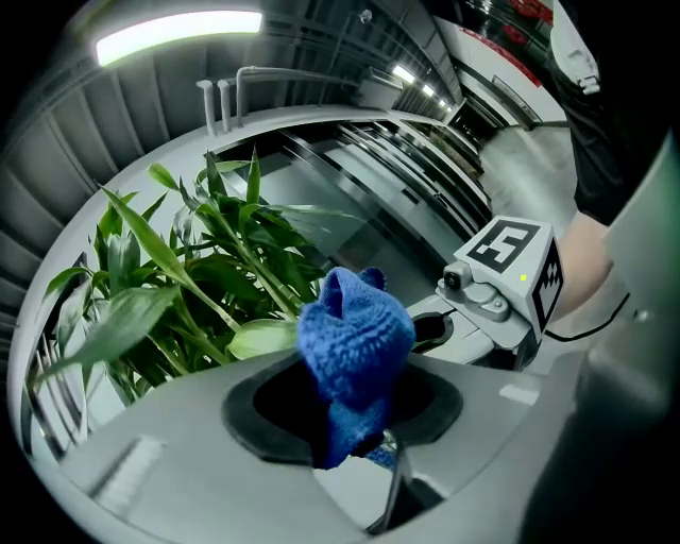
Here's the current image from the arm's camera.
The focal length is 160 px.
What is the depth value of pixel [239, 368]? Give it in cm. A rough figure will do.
7 centimeters

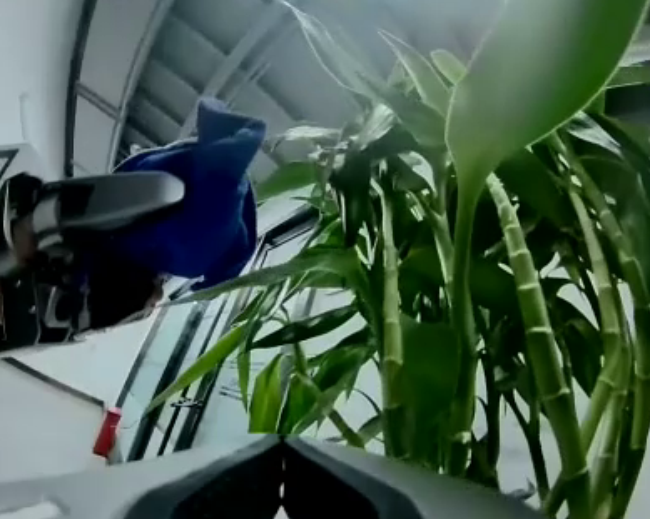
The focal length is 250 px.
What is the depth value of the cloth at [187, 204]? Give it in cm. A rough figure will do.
14 centimeters

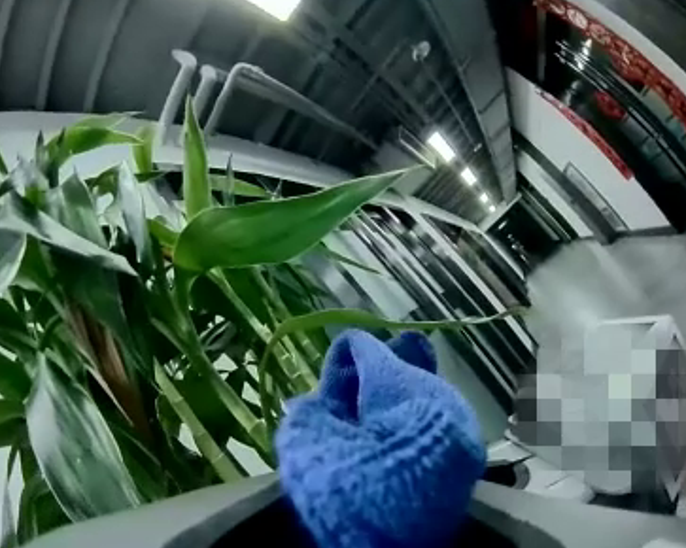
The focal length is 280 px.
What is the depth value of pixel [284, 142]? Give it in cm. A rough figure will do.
261 centimeters

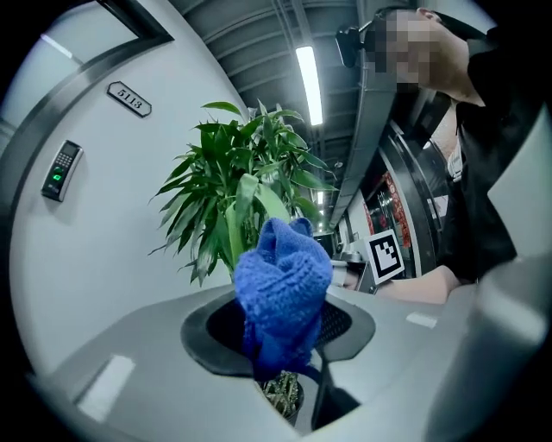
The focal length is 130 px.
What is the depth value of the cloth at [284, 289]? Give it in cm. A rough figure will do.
7 centimeters

